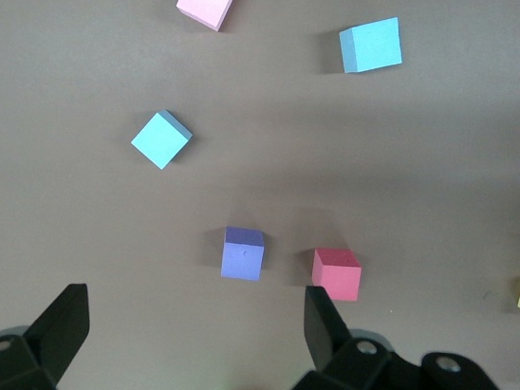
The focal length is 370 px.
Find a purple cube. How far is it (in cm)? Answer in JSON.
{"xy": [245, 245], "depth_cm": 56.7}
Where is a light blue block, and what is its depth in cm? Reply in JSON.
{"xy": [162, 138], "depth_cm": 52.9}
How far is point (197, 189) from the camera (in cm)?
60.9
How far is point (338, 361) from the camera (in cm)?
10.0
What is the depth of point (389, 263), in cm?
62.6
